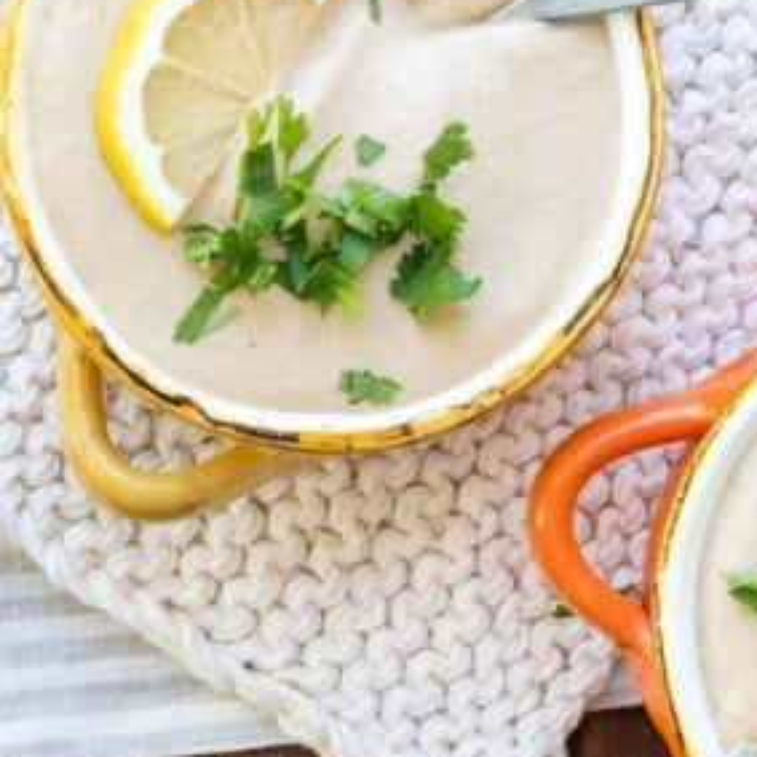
camera range to the lemon slice at (201, 65)	72.7 cm
pixel (212, 258) distance from lens	72.8 cm
estimated depth of the orange bowl handle at (592, 461)	74.6 cm
camera depth of the creamy white soup at (349, 89)	73.4 cm
the fresh herb garnish at (325, 228) camera range	73.1 cm
